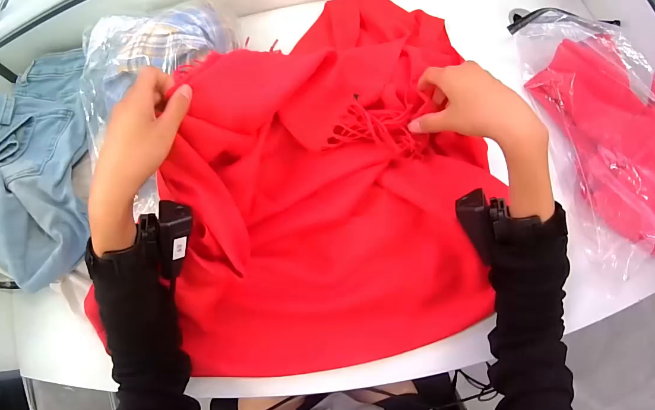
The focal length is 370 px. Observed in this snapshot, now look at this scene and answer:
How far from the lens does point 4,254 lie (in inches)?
11.22

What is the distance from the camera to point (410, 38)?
392 mm

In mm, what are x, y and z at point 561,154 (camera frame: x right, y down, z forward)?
(284, -56, 371)

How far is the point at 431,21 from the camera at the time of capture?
1.410 ft

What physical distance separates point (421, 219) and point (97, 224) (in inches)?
11.45

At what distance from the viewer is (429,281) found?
0.356 m

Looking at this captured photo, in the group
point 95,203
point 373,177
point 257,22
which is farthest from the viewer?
point 257,22

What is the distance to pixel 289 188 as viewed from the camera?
358mm

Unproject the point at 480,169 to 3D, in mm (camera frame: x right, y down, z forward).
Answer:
(165, -36, 366)

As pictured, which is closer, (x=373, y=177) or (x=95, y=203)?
(x=95, y=203)

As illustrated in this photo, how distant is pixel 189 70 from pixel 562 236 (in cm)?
35.7

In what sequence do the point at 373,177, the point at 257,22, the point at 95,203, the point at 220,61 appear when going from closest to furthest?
the point at 95,203
the point at 220,61
the point at 373,177
the point at 257,22

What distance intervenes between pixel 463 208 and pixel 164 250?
0.263 metres

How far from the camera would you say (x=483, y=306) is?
358 millimetres

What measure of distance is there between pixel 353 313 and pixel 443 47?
0.337 meters

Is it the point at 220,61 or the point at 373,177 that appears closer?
the point at 220,61

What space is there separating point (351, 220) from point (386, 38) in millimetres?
228

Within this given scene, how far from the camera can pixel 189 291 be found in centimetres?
34.8

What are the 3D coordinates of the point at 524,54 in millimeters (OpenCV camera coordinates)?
(274, -197, 414)

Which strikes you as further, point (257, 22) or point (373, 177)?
point (257, 22)

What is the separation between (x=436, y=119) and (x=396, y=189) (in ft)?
0.276

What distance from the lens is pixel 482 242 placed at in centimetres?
31.8

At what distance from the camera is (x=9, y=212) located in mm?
285
